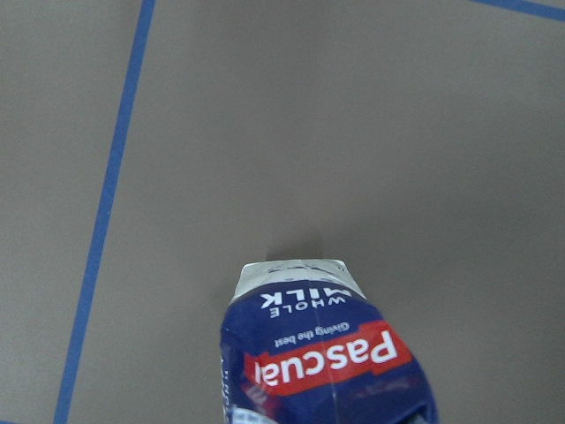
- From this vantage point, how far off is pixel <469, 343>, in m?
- 0.323 metres.
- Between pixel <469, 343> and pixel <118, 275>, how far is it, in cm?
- 27.8 centimetres.
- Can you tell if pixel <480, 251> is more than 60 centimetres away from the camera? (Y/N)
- N.
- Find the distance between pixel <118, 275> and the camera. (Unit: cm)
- 31.6 centimetres.
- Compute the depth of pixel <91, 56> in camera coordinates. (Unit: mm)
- 316 millimetres.
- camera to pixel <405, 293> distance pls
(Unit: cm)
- 32.2 centimetres.
